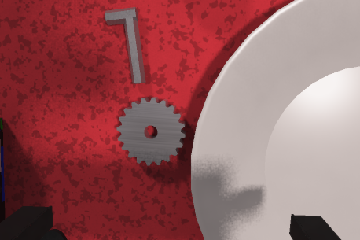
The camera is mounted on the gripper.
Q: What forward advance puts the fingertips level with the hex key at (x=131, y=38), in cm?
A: 5.1
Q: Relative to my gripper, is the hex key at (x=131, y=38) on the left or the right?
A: left
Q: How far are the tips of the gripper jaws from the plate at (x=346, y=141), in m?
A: 0.109
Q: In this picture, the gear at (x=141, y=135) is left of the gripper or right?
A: left
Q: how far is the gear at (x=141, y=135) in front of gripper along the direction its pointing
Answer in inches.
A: 1.8
